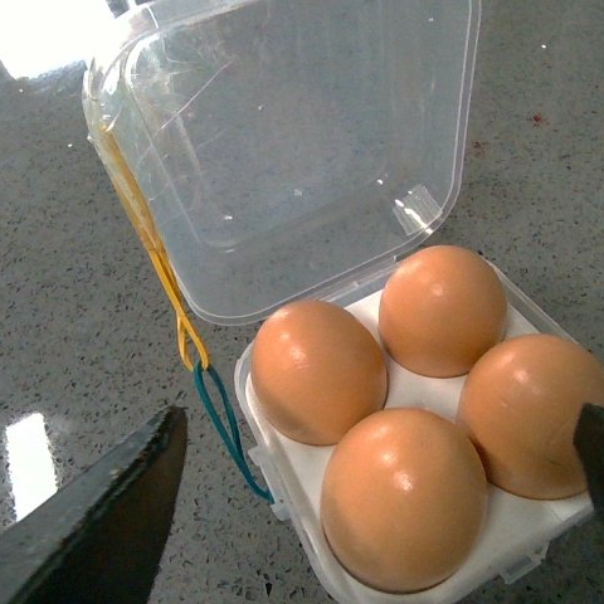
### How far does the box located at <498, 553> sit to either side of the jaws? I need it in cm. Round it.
3 cm right

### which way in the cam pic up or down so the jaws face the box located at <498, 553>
down

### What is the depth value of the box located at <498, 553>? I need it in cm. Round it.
12 cm

